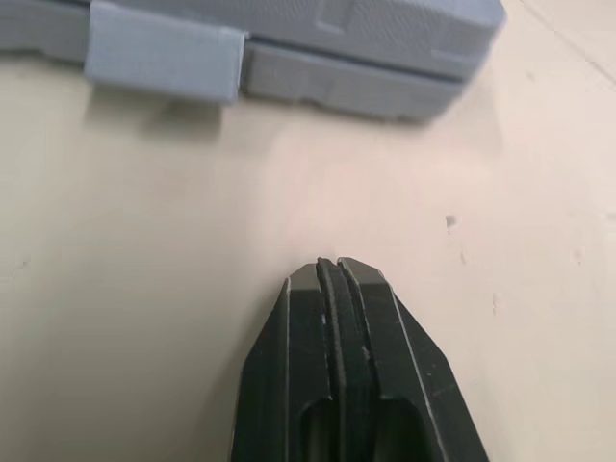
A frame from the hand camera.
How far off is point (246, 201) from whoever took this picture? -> 0.106 m
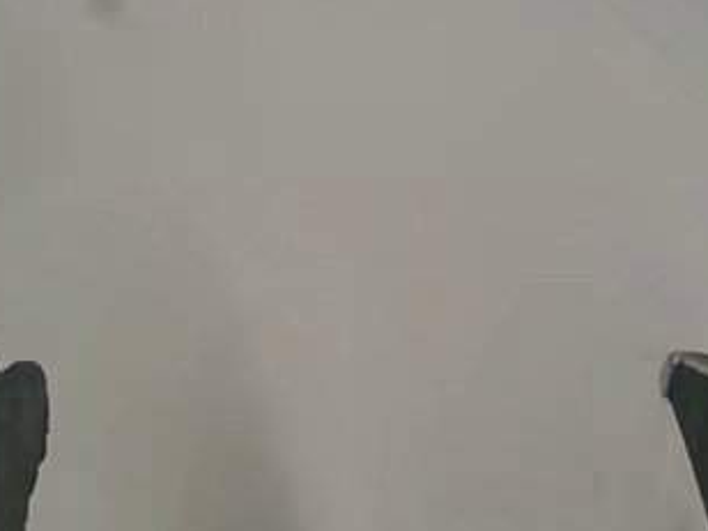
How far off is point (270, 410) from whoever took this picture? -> 0.158 m
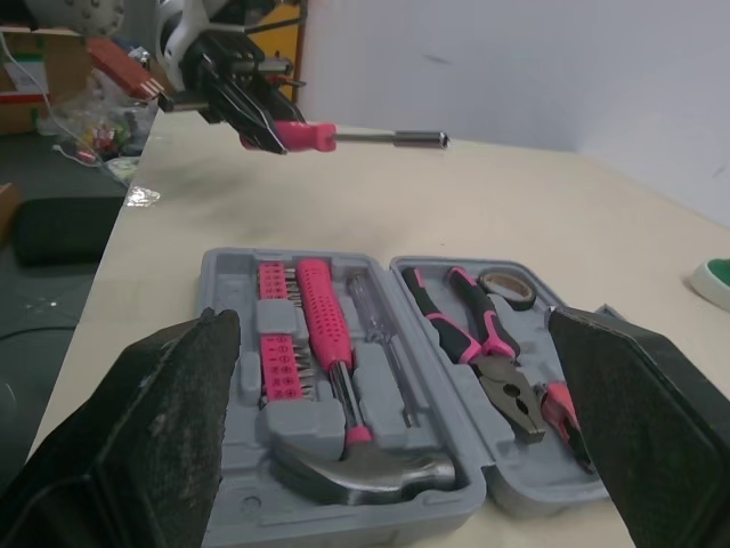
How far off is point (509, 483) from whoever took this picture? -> 0.189 m
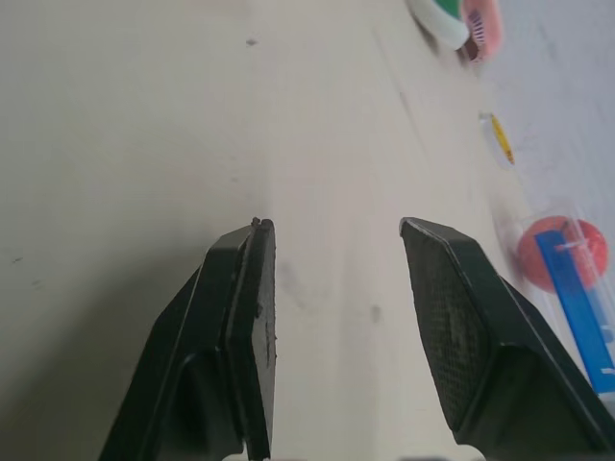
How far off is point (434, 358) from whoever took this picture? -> 0.080 m
